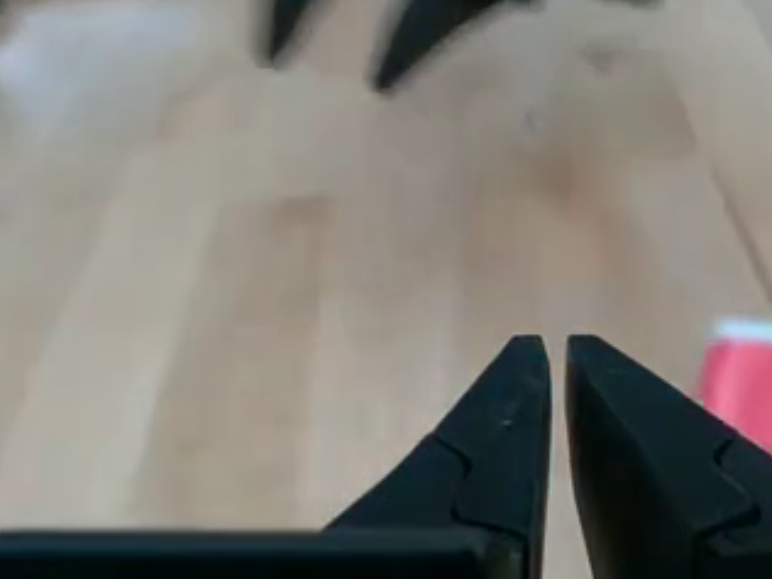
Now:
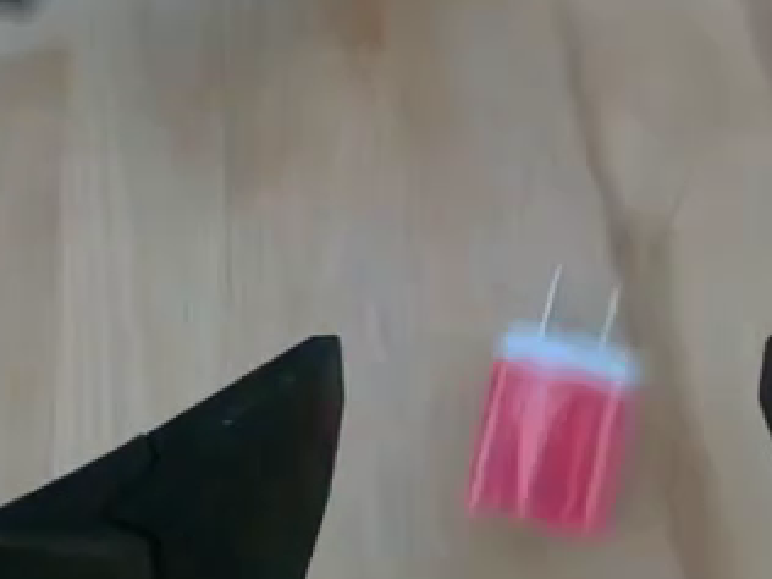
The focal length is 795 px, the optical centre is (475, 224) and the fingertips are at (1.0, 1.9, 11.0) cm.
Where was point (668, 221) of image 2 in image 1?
out of view
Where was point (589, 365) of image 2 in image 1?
out of view
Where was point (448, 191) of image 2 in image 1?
[638, 288]
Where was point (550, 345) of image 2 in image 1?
[754, 328]
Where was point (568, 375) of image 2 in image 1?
[766, 343]
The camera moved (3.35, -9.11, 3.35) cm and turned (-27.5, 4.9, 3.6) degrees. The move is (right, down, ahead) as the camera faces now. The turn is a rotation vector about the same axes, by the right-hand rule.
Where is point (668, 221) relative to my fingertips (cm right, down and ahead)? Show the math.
Same point in image 1: out of view, so can't triangulate
Depth ≈ 18.4 cm
Right of the camera = (x - centre x) * depth / focal length = (668 - 475) * 18.4 / 795 = 4.5 cm
Down from the camera = (y - centre y) * depth / focal length = (221 - 224) * 18.4 / 795 = -0.1 cm
Offset = (right, down, depth) - fingertips = (4.5, -0.1, 18.4) - (1.0, 1.9, 11.0) = (3.5, -2.0, 7.4) cm
Between the fingers? no
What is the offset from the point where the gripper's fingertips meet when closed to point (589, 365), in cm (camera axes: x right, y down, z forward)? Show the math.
Same point in image 1: out of view, so can't triangulate
Depth ≈ 14.6 cm
Right of the camera = (x - centre x) * depth / focal length = (589 - 475) * 14.6 / 795 = 2.1 cm
Down from the camera = (y - centre y) * depth / focal length = (365 - 224) * 14.6 / 795 = 2.6 cm
Offset = (right, down, depth) - fingertips = (2.1, 2.6, 14.6) - (1.0, 1.9, 11.0) = (1.1, 0.7, 3.6) cm
Between the fingers? no
